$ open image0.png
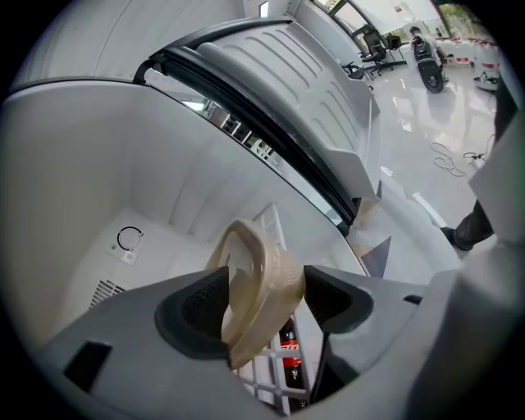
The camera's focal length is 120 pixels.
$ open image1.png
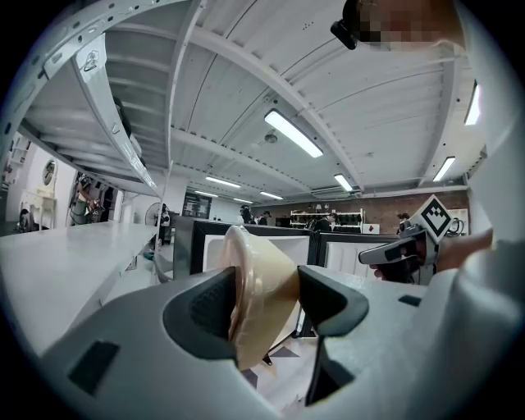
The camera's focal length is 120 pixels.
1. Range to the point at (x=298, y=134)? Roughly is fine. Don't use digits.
one hundred fifty-six centimetres
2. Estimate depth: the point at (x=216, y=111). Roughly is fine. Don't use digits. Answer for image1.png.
one hundred sixty-two centimetres
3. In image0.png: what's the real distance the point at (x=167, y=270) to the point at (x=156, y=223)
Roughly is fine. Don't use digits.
nine centimetres
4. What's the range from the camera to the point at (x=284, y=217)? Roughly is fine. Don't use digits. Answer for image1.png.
five hundred nine centimetres
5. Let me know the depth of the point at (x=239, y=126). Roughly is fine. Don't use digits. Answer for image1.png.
one hundred ninety-nine centimetres
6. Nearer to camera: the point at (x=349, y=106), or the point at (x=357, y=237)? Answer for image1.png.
the point at (x=357, y=237)
